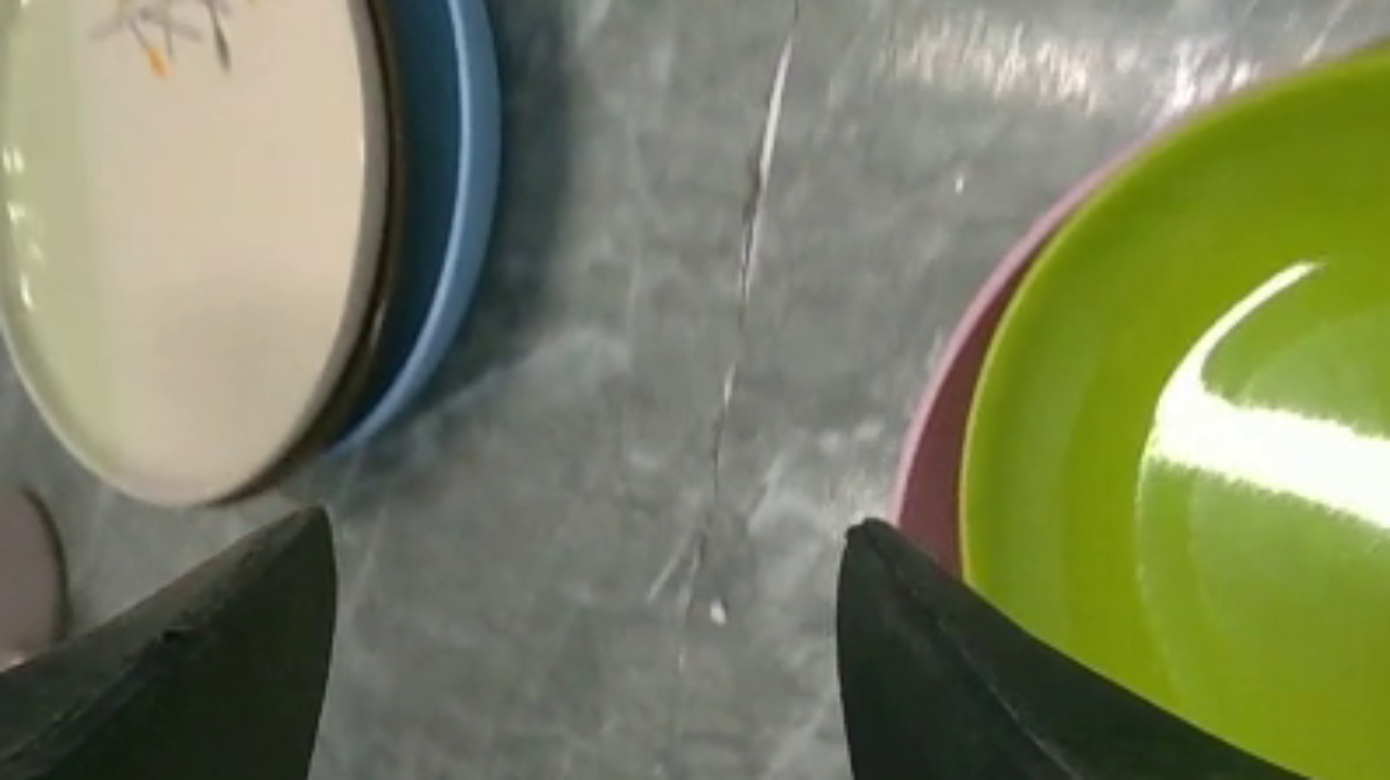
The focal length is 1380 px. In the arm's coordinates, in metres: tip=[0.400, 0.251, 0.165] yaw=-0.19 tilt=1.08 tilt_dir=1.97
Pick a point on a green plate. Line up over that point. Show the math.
Green plate: pixel (1335, 424)
Where the gripper would land: (1104, 462)
Error right in the picture ~ 0.035 m
Error up in the picture ~ 0.009 m
Picture right, in the arm's axes = (cos(yaw), sin(yaw)) = (cos(-0.19), sin(-0.19)) = (0.982, -0.189)
Picture up, in the arm's axes = (-sin(yaw), cos(yaw)) = (0.189, 0.982)
Move = error right * picture right + error up * picture up = 0.035 * (0.982, -0.189) + 0.009 * (0.189, 0.982) = (0.036, 0.002) m
Target = tip + move = (0.400, 0.251) + (0.036, 0.002) = (0.436, 0.253) m
Length of the move = sqrt(0.036**2 + 0.002**2) = 0.036 m
Already lined up (within 0.02 m)? 0.036 >= 0.02, so no
